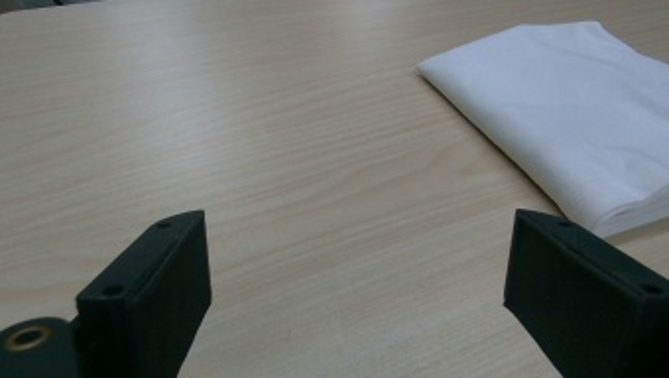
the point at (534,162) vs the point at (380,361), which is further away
The point at (534,162).
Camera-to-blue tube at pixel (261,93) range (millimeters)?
Blue tube not visible.
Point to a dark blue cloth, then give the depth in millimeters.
Not in the image.
